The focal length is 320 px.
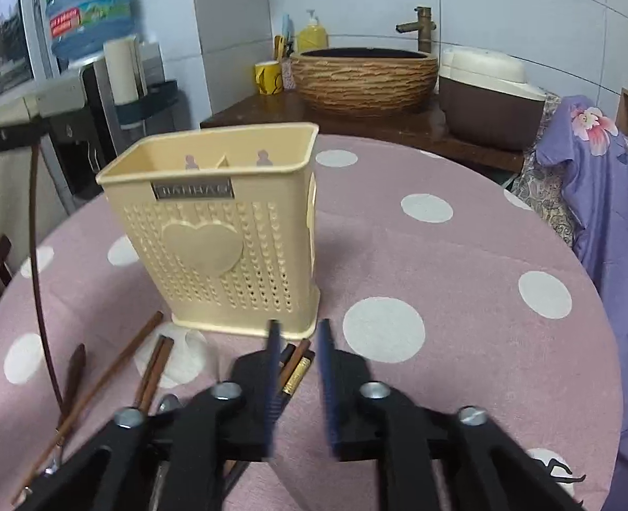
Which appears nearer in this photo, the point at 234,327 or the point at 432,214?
the point at 234,327

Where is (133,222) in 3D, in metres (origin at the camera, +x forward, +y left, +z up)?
(0.191, 0.121, 0.022)

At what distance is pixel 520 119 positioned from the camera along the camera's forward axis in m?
0.468

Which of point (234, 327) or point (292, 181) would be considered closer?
point (292, 181)

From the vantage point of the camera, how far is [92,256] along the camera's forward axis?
355 mm

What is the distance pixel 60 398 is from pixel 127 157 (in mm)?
216

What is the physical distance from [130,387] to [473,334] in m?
0.295

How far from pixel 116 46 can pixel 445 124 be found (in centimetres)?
77.8

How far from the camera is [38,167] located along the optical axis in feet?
2.319

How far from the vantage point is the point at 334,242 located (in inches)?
13.73

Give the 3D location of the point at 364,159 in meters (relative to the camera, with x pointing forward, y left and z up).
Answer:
(0.507, -0.084, 0.157)

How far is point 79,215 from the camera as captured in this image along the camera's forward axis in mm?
438

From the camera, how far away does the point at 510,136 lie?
50.2 centimetres

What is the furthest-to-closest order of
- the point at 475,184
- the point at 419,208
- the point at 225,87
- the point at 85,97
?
the point at 225,87 → the point at 85,97 → the point at 475,184 → the point at 419,208

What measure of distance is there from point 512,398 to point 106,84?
3.073 ft

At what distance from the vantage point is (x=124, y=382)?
8.74 inches

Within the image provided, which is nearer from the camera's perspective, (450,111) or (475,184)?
(475,184)

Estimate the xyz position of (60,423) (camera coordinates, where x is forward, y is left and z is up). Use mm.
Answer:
(181, 215, -148)

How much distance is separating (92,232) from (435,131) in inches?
26.10

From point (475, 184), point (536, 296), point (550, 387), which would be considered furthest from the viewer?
point (475, 184)

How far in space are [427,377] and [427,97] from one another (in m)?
0.688

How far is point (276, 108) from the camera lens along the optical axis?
0.782 m

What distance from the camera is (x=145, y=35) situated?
68.5cm
